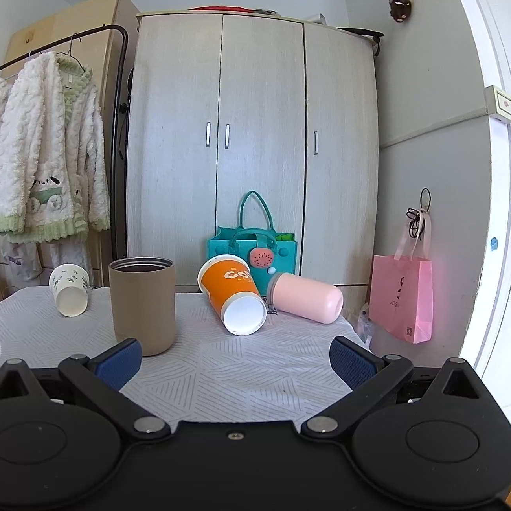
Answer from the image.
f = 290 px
### To shift a digital zoom from framing the brown cup seen at (140, 282) to framing the orange paper cup seen at (225, 279), which horizontal direction must the view pan in the image, right or left?
Right.

### With focus locked on the orange paper cup seen at (225, 279), does the brown cup seen at (140, 282) sit in front of the focus or behind the focus?
In front of the focus.

### Were the two exactly the same model, which would appear bigger in this gripper's view, the orange paper cup seen at (225, 279) or the brown cup seen at (140, 282)?
The brown cup.

### To drag the pink paper bag seen at (400, 304) toward the centre of the photo, which way should it be pulled, right or left?
Left.

### If an object sitting exactly at the photo's centre swapped places with the pink paper bag seen at (400, 304), which way would that object move, right or left?
Right.

### If you covered the right half of this photo with your hand, would most of the brown cup seen at (140, 282) still be visible?
Yes.

